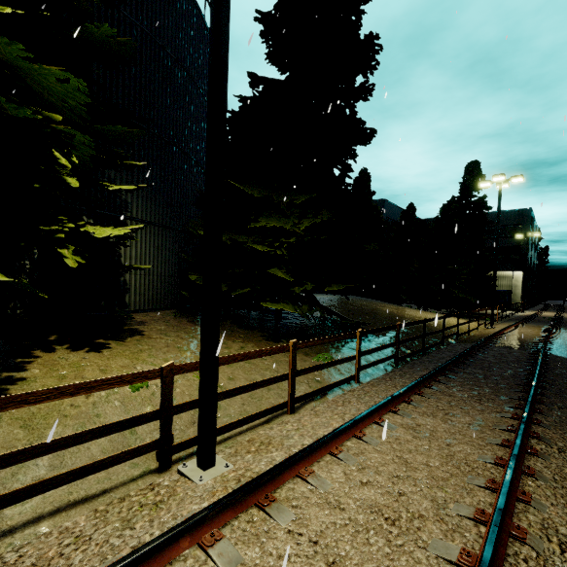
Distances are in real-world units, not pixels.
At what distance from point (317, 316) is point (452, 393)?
8.30 metres

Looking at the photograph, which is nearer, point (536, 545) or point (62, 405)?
point (536, 545)

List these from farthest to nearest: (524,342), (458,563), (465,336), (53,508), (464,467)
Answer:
(465,336)
(524,342)
(464,467)
(53,508)
(458,563)

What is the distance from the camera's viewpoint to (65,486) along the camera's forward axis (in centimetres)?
365

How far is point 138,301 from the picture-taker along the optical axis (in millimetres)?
10629

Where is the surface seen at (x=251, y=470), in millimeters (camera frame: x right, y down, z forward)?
(-403, 2369, 3852)

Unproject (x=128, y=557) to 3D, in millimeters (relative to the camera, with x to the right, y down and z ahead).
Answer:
(-1191, 2122, 2352)

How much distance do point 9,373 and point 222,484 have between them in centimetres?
419

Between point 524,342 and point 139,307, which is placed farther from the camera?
point 524,342

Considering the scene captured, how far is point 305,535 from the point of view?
113 inches

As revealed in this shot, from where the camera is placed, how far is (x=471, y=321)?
17833mm

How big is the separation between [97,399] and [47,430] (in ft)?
2.54

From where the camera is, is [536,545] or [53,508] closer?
[536,545]

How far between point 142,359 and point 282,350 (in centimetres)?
327

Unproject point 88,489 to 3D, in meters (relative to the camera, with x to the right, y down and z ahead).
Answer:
(-2.30, 2.46, 3.66)

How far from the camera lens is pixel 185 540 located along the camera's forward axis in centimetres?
268

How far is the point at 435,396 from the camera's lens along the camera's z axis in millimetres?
6783

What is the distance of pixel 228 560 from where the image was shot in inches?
101

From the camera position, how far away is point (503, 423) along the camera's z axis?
5.44m

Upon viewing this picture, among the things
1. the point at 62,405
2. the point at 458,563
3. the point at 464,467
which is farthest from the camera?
the point at 62,405

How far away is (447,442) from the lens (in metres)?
4.71

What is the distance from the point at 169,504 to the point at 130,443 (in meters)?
1.75

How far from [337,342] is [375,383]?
2.70 m
